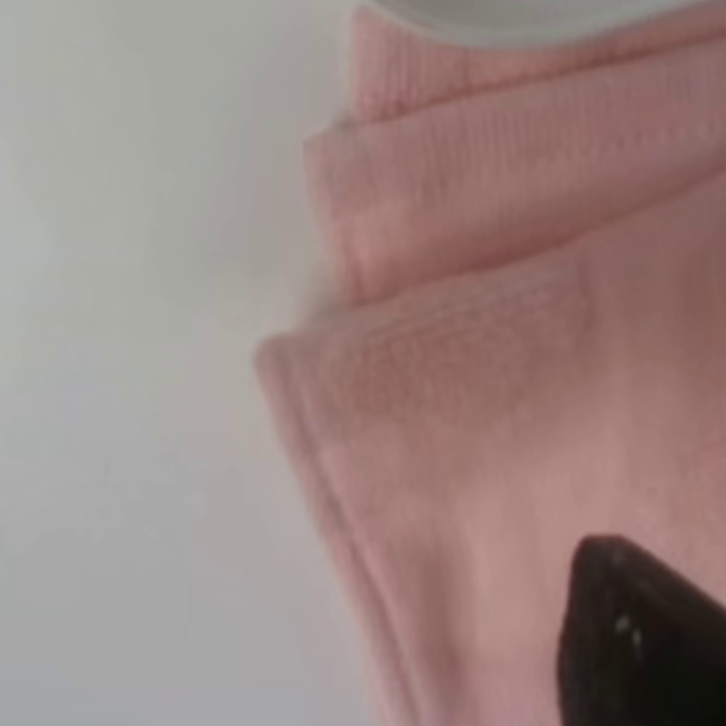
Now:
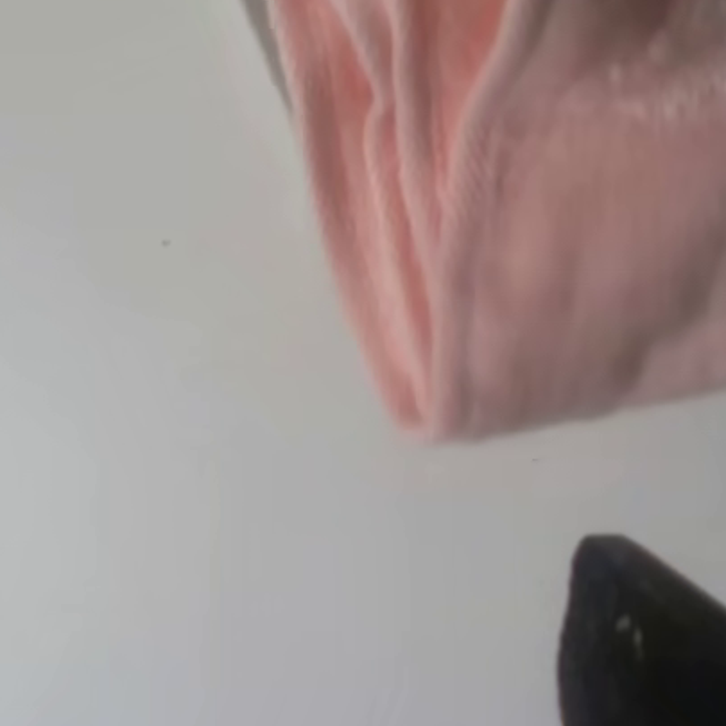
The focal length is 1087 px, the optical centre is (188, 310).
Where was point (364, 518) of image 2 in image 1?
[287, 476]
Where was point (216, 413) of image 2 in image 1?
[6, 259]
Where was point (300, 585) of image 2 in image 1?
[156, 578]
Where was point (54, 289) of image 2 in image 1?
out of view
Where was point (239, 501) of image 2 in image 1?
[49, 427]
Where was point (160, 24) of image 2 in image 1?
out of view
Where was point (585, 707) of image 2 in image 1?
on the gripper
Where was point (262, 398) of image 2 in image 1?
[103, 238]
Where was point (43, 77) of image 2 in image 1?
out of view
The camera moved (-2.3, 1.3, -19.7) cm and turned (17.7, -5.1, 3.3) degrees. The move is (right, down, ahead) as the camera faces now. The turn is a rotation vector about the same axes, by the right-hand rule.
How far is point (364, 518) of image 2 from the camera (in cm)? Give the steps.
In image 1: (287, 476)
Lens distortion: small
Without the rotation = (287, 476) rotated by (-17.7, 5.1, -3.3) degrees = (423, 844)
Shift in y = 844 − 518 = 326 px
Pixels from centre = 844 − 310 = 534 px
Depth = (focal length × move down − pixels from centre × move ahead) / shift = (1087 × 1.3 − 534 × (-19.7)) / 326 = (1413.1 − (-10519.8)) / 326 = 11932.9 / 326 = 36.6 cm
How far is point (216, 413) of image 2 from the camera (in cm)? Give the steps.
In image 1: (6, 259)
Lens distortion: small
Without the rotation = (6, 259) rotated by (-17.7, 5.1, -3.3) degrees = (108, 608)
Shift in y = 608 − 413 = 195 px
Pixels from centre = 608 − 310 = 298 px
Depth = (focal length × move down − pixels from centre × move ahead) / shift = (1087 × 1.3 − 298 × (-19.7)) / 195 = (1413.1 − (-5870.6)) / 195 = 7283.7 / 195 = 37.4 cm
